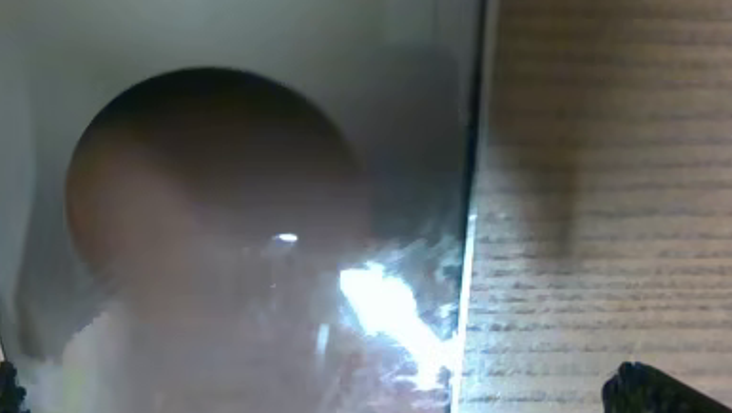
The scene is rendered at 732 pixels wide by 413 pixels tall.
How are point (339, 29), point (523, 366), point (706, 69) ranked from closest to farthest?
point (339, 29), point (706, 69), point (523, 366)

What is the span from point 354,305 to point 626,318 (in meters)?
0.056

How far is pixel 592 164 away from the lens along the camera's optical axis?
0.108 m

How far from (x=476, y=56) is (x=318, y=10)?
23 millimetres

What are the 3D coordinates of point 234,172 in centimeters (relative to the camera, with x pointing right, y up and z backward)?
(-1.9, 0.5, -9.0)

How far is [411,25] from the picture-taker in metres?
0.083

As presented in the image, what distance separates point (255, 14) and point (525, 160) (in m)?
0.052

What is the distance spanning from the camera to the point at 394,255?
9.9 centimetres

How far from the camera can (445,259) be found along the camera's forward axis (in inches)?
3.98

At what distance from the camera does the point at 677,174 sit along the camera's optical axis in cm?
11.1

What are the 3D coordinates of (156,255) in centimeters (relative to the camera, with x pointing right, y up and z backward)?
(-3.3, -0.8, -9.4)

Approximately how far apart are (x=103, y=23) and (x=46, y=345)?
2.20 inches

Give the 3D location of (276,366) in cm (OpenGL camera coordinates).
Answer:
(-1.6, -2.8, -10.7)

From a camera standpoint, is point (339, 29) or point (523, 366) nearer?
point (339, 29)

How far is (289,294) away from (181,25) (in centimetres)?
4.5

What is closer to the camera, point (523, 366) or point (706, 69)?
point (706, 69)

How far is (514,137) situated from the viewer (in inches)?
4.11

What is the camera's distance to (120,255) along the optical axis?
9.4cm

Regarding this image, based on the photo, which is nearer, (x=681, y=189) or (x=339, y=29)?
(x=339, y=29)

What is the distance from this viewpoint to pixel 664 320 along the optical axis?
0.125 meters

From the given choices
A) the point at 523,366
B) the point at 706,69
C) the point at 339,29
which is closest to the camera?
the point at 339,29

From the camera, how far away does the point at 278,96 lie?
0.085 metres
